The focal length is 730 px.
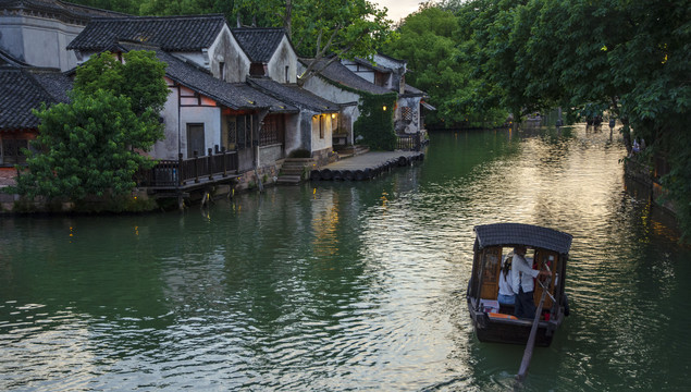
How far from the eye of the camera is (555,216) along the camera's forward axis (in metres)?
28.9

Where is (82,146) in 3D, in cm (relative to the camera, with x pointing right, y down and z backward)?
(-1005, -189, -2769)

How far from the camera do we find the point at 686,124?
18828mm

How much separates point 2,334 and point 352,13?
39452 millimetres

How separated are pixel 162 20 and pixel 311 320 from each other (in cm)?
3054

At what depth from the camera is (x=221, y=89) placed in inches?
1432

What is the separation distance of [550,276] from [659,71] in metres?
7.79

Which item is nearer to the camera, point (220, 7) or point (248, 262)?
point (248, 262)

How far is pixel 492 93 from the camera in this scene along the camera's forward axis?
28125 mm

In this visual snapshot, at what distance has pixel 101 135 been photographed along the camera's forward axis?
1123 inches

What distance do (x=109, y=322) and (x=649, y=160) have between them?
641 inches

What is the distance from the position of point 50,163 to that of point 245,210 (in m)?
8.10

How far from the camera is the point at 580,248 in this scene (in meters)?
23.4

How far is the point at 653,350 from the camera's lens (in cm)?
1480

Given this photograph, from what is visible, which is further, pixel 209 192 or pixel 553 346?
pixel 209 192

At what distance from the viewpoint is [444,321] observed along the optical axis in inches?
649

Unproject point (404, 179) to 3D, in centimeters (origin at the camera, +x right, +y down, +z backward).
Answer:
(353, -101, -4359)

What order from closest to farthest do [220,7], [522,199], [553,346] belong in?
1. [553,346]
2. [522,199]
3. [220,7]

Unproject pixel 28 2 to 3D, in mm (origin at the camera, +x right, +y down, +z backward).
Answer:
(-18719, -11418, -42875)

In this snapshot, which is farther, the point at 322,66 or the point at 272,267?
the point at 322,66

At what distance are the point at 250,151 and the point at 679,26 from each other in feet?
77.5

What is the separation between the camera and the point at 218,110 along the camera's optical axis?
34.2 meters

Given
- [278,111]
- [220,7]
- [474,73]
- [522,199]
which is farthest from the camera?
[220,7]
